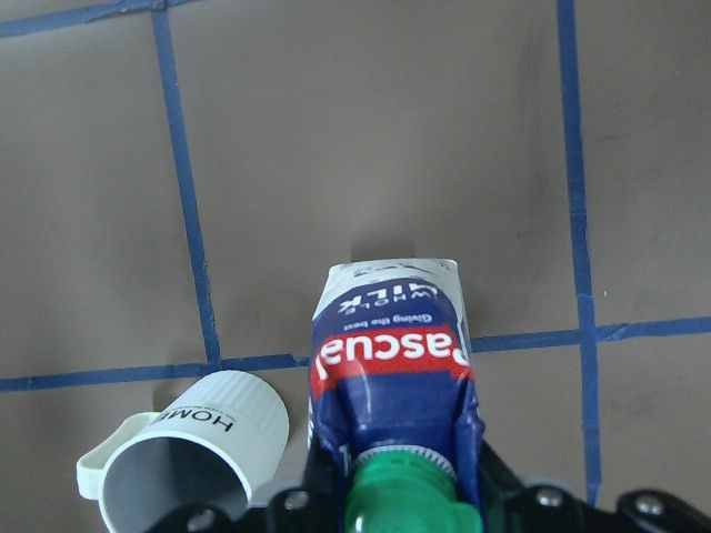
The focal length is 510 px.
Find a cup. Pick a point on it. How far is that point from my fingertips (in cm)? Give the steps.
Where the fingertips would meet: at (396, 456), depth ≈ 16.0 cm
Cup: at (161, 446), depth ≈ 31.6 cm
Forward = object depth − fingertip depth = 31.6 − 16.0 = 15.6 cm
Right of the fingertips ≈ -13.4 cm
Down from the fingertips ≈ 5.3 cm
Distance = √(forward² + right² + down²) = √(15.6² + (-13.4)² + 5.3²) = 21.2 cm
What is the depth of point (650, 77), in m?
0.295
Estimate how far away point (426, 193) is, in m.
0.318
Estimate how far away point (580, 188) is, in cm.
30.9
